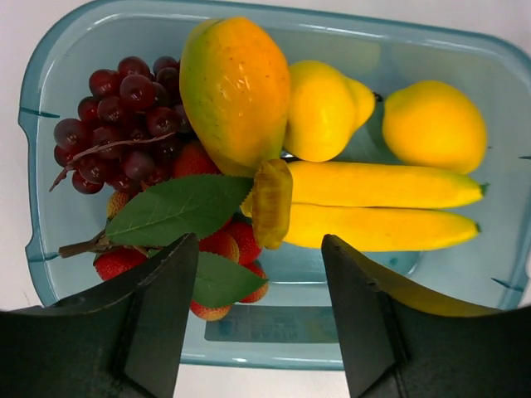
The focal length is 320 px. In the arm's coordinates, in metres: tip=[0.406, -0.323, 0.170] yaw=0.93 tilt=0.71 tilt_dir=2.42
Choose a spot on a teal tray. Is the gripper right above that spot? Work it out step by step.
Teal tray: pixel (506, 109)
Going straight down, the gripper lands at: (258, 223)
Gap right in the picture: about 0.188 m
Gap up in the picture: about 0.076 m
Picture right, in the arm's axes = (cos(yaw), sin(yaw)) = (cos(0.93), sin(0.93)) = (0.598, 0.802)
Picture up, in the arm's axes = (-sin(yaw), cos(yaw)) = (-0.802, 0.598)
Move = gap right * picture right + gap up * picture up = 0.188 * (0.598, 0.802) + 0.076 * (-0.802, 0.598) = (0.051, 0.196) m
Target = tip + move = (0.406, -0.323) + (0.051, 0.196) = (0.457, -0.127) m
Length of the move = sqrt(0.051^2 + 0.196^2) = 0.203 m
Lined up (within 0.02 m)? 0.203 >= 0.02, so no
